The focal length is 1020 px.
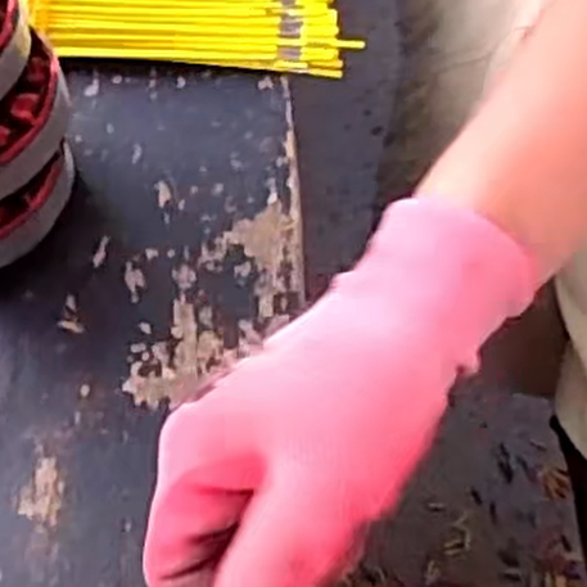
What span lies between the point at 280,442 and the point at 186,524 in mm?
38

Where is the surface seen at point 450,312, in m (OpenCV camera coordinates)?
(0.044, 0.005, 0.297)

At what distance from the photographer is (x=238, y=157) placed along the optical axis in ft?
1.43

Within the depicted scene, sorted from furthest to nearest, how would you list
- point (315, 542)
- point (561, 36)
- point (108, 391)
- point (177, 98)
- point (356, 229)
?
1. point (356, 229)
2. point (177, 98)
3. point (108, 391)
4. point (561, 36)
5. point (315, 542)

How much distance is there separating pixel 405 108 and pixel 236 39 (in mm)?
188

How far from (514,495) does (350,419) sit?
71.1 cm

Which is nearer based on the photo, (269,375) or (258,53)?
(269,375)

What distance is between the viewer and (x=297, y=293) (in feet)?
1.31

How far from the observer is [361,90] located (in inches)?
44.94

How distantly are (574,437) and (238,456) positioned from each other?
0.32m

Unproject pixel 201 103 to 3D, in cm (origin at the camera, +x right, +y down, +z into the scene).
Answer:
(-4.1, -8.5, 44.9)

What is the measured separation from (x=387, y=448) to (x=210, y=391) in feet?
0.18

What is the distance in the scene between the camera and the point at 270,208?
419 millimetres

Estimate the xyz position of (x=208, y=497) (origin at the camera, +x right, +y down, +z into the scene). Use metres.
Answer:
(-0.024, 0.057, 0.294)

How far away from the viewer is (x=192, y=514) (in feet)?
0.97

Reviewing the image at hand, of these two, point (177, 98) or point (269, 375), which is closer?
point (269, 375)

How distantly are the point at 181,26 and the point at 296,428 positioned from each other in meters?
0.24

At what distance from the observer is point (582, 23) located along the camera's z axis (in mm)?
334

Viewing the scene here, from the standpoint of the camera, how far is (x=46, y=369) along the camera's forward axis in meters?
0.39

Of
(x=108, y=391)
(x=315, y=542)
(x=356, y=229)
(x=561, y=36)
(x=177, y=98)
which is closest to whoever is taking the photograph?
(x=315, y=542)

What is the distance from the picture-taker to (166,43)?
460 mm

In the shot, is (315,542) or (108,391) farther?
(108,391)

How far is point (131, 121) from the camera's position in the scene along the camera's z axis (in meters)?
0.45
